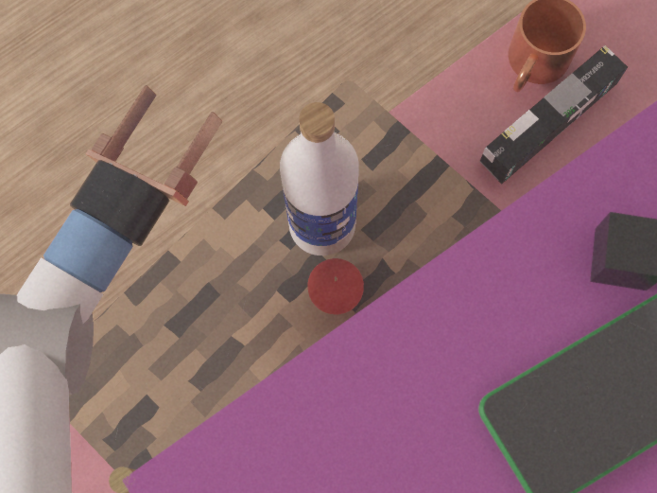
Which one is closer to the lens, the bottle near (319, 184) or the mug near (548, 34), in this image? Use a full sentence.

The nearer to the camera, of the bottle near (319, 184) and the mug near (548, 34), is the bottle.

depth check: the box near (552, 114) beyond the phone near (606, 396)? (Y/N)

Y

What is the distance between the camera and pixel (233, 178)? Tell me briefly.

Looking through the camera, pixel (233, 178) is about 182.3 cm away.

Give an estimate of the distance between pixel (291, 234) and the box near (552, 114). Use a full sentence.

Measured point to point, pixel (291, 234) and the box near (552, 114) are 32.4 cm apart.

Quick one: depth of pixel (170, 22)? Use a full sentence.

The estimated depth of pixel (170, 22) from the camera is 191.4 cm.

